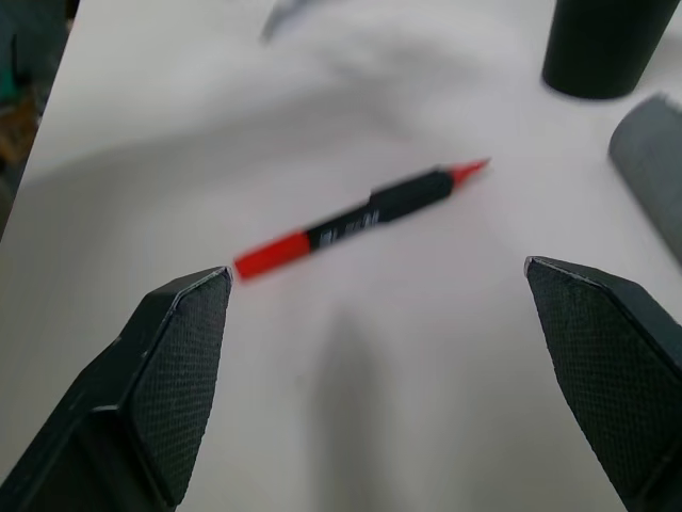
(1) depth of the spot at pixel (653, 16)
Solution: Approx. 235 mm
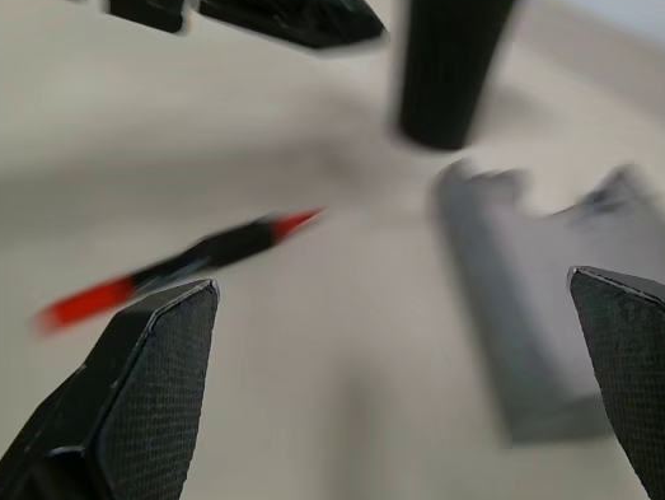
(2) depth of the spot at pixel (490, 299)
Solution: Approx. 212 mm
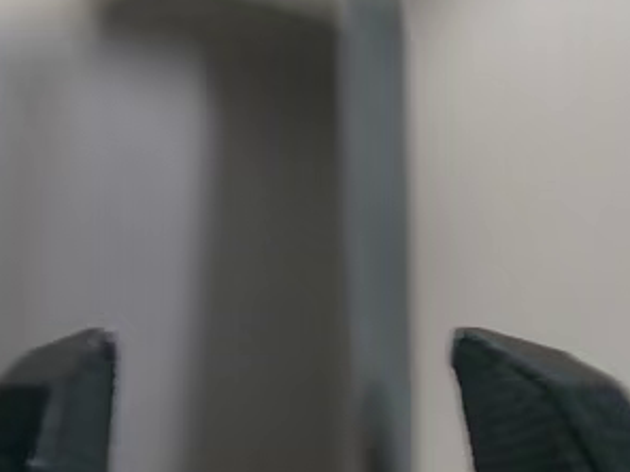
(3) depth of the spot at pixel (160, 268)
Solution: Approx. 140 mm
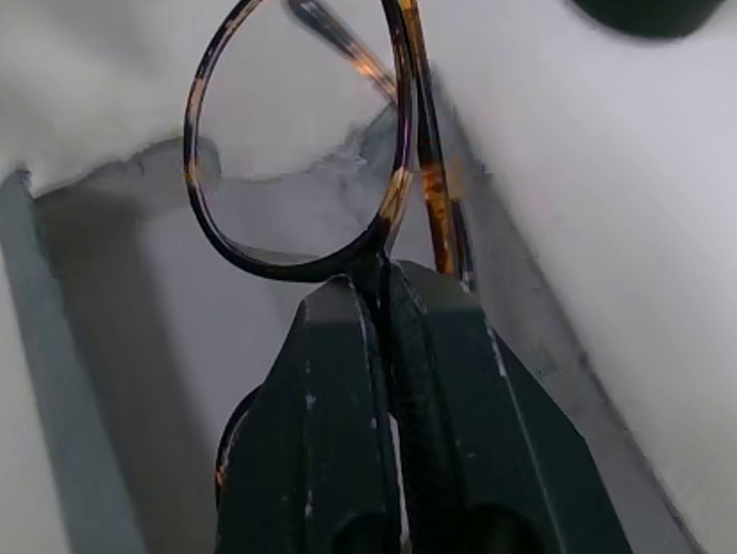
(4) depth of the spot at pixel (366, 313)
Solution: Approx. 82 mm
